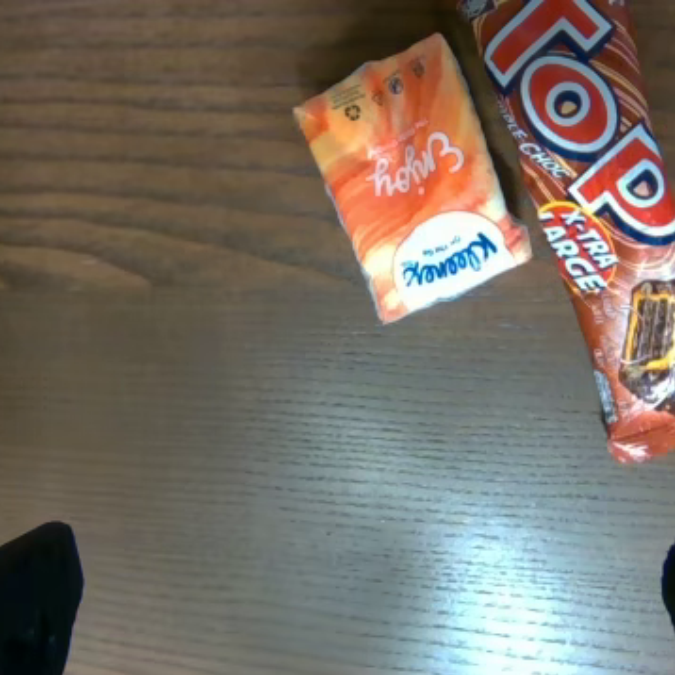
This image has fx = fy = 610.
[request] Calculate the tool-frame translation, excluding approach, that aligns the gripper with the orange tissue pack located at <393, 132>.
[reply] Right by 0.8 cm / up by 4.7 cm
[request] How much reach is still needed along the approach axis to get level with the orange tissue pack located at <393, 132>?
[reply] Approximately 12.4 cm
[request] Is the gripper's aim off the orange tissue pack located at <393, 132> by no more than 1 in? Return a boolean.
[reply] False
